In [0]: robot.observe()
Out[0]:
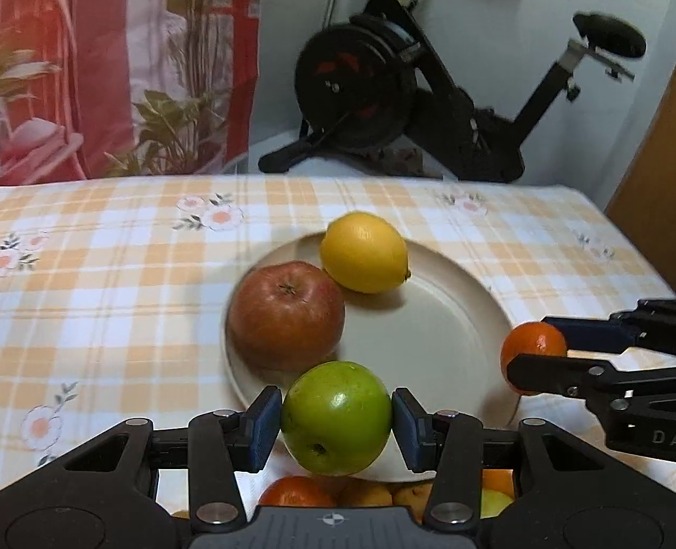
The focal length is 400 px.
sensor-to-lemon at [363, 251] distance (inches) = 10
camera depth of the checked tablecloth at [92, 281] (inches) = 10
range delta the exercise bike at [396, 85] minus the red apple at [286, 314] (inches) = 37
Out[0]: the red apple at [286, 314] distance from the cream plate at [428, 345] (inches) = 5
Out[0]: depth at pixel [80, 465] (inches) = 3
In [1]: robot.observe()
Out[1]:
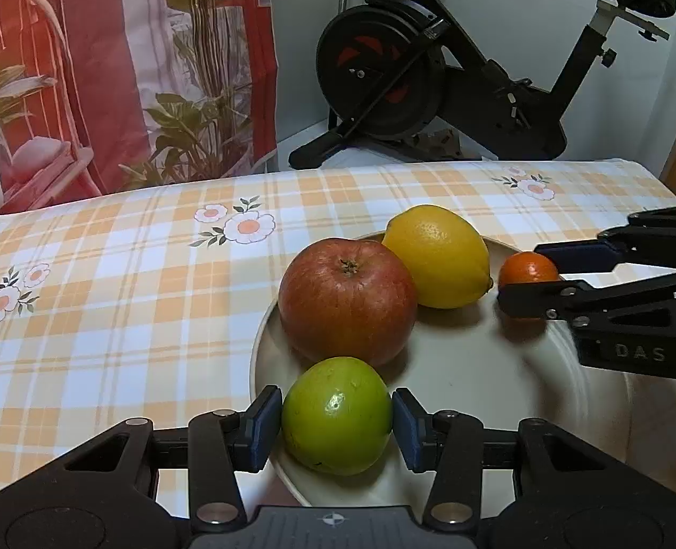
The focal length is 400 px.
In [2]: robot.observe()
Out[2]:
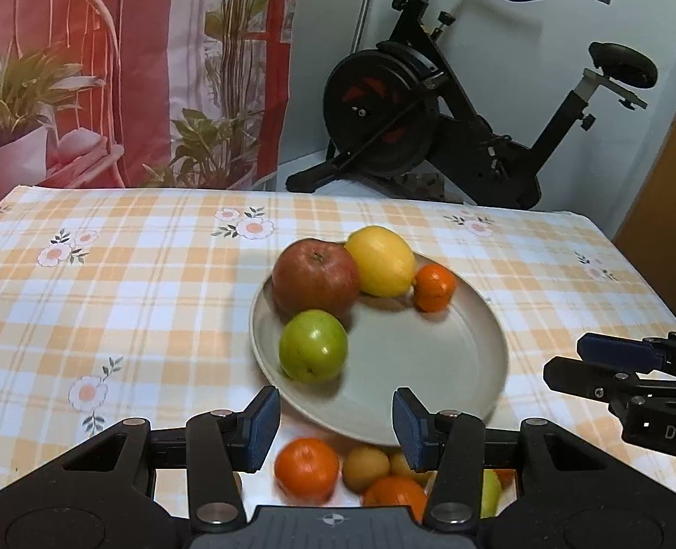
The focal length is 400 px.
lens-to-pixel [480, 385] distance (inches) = 11
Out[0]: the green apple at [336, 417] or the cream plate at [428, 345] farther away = cream plate
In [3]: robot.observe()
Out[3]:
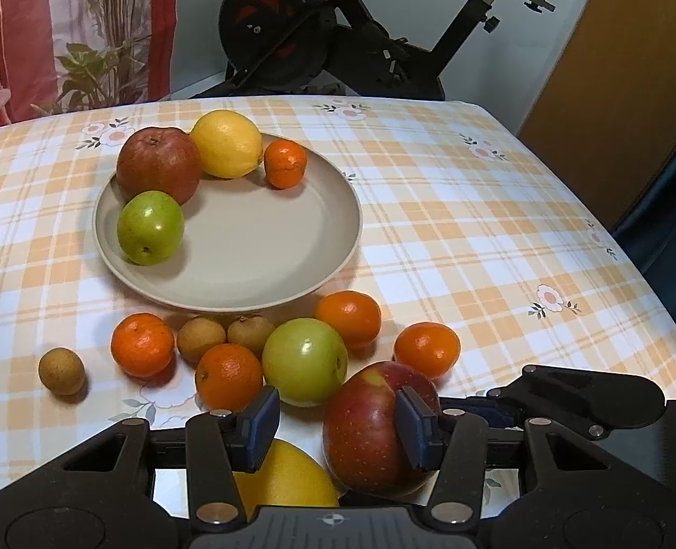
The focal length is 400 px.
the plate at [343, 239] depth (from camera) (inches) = 11
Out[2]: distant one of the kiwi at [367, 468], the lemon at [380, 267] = lemon
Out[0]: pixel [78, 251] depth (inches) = 11
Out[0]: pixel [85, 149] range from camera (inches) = 22
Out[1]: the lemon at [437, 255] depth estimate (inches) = 8
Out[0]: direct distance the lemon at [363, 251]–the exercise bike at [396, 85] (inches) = 42
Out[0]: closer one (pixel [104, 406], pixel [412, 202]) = pixel [104, 406]
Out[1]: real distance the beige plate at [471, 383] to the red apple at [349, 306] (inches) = 3
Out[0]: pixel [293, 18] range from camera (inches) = 49
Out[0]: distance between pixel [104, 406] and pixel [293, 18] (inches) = 57
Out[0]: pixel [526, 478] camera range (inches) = 3
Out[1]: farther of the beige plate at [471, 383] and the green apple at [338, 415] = beige plate
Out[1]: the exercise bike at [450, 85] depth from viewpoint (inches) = 42
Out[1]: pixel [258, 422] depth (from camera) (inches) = 4
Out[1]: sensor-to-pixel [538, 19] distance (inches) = 38
